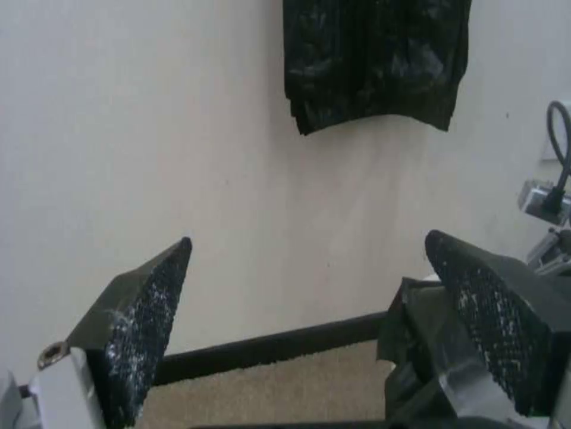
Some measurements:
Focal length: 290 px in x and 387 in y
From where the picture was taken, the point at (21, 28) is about 15.8 in away.
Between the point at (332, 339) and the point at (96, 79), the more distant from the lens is the point at (332, 339).
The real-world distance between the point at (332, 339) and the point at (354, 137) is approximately 14.0 in.
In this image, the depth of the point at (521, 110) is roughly 22.3 in.
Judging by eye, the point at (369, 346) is 26.8 in from the camera.
